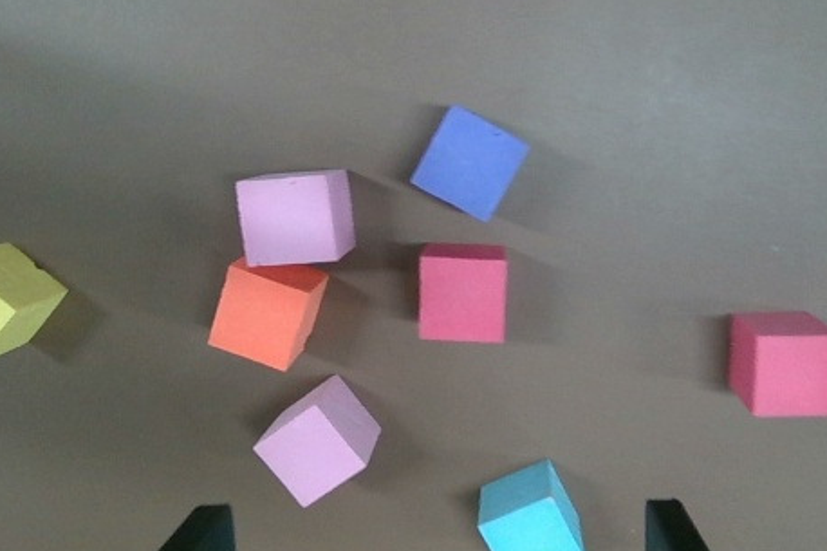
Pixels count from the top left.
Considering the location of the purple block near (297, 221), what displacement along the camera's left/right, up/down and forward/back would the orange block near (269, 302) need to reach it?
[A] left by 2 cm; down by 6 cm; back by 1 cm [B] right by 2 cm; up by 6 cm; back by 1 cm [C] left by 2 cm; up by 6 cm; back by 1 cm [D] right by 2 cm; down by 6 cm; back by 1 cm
[B]
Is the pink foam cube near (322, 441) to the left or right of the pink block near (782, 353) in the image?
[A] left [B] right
[A]
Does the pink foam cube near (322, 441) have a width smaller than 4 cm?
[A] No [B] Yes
[A]
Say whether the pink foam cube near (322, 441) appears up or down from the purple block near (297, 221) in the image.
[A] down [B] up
[A]
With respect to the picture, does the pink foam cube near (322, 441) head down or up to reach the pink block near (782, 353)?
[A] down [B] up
[B]
